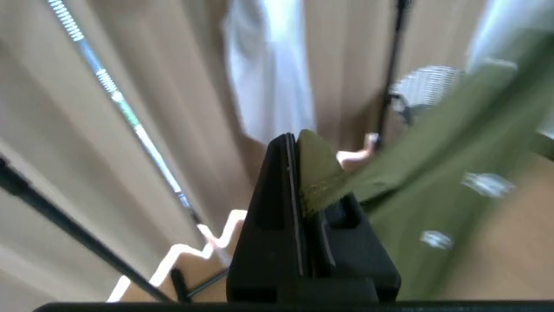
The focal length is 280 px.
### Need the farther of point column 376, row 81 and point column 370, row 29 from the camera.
point column 376, row 81

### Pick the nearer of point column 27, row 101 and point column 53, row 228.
point column 27, row 101

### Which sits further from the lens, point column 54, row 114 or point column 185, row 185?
point column 185, row 185

